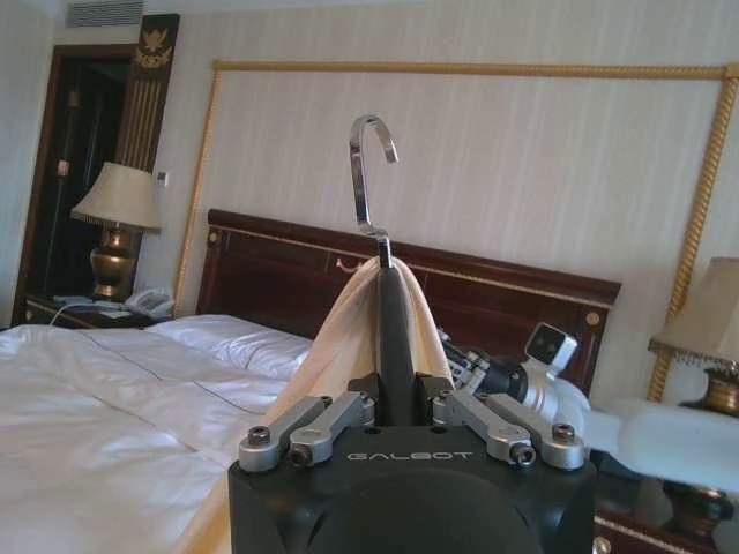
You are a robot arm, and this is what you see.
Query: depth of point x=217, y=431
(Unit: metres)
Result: The depth is 1.1 metres.
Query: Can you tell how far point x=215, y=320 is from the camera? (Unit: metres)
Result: Somewhere near 2.1 metres.
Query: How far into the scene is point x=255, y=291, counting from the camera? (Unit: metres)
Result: 2.3 metres or so.
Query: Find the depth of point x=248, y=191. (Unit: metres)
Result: It's roughly 2.4 metres from the lens.
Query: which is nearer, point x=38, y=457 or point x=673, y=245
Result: Point x=38, y=457 sits closer.
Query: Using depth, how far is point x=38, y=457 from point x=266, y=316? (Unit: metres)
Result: Just about 1.4 metres.
